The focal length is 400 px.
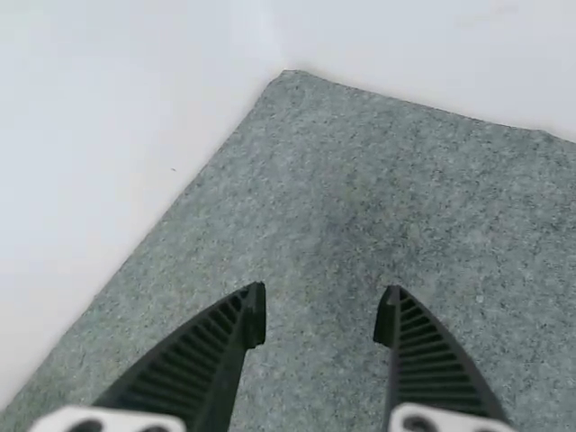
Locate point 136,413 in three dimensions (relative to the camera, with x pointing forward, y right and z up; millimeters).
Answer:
(77, -30, -37)

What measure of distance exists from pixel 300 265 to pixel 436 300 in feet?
0.385

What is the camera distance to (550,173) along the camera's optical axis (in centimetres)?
32.8

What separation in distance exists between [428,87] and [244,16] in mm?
209

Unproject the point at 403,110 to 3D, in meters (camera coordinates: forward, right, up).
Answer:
(0.403, 0.104, 0.105)

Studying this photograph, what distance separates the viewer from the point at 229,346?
101 millimetres

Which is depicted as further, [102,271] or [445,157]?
[102,271]

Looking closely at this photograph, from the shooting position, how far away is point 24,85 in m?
0.309

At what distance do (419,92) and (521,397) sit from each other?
274 millimetres

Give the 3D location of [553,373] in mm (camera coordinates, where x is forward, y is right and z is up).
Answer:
(269, 170, -104)

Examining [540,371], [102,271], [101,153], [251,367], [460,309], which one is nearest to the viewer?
[540,371]

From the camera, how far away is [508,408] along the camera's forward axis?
10.58 inches

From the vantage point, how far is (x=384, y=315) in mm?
113

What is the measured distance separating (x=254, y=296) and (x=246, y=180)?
314 millimetres

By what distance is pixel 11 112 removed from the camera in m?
0.310

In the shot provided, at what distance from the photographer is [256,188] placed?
41.7 cm

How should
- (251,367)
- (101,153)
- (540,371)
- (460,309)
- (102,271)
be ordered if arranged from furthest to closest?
(102,271), (101,153), (251,367), (460,309), (540,371)

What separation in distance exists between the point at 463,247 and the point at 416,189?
0.066 meters

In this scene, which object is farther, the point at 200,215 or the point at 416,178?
the point at 200,215

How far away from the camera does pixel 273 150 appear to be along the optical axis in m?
0.432

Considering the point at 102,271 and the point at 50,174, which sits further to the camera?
the point at 102,271

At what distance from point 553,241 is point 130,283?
1.248ft

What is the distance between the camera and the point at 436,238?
0.335m
